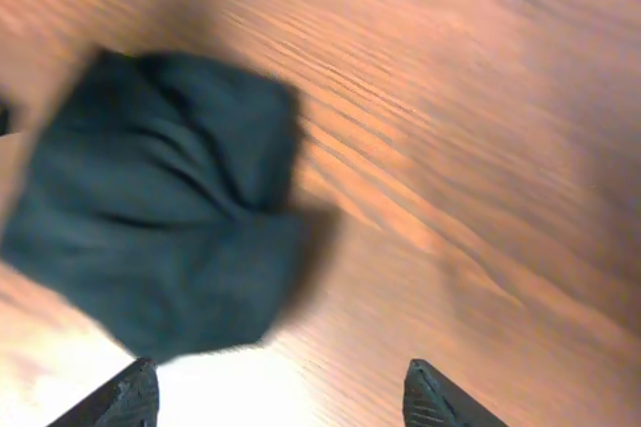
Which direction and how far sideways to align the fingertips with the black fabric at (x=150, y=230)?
About 8.2 cm to the left.
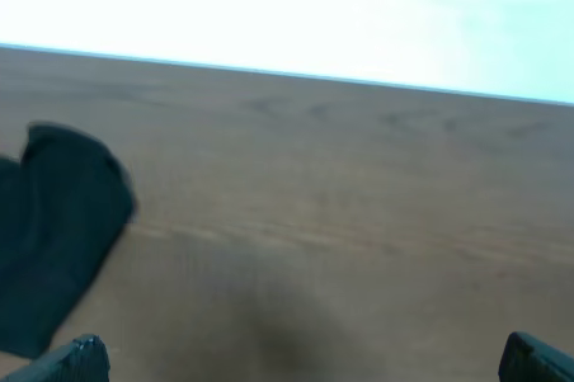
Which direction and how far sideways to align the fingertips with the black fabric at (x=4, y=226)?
About 25.4 cm to the left.
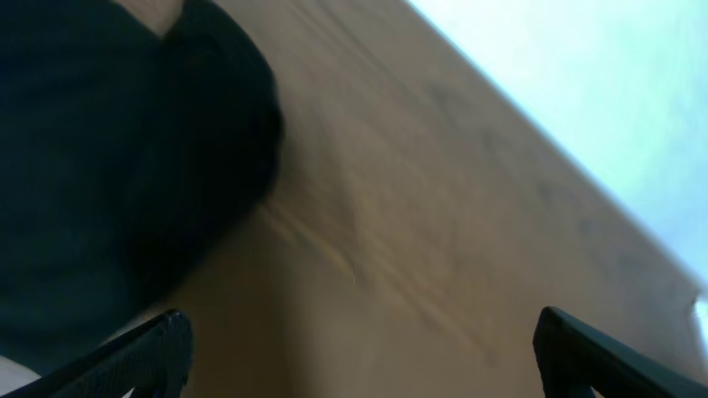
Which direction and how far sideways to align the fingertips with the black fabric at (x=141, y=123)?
About 12.2 cm to the left.
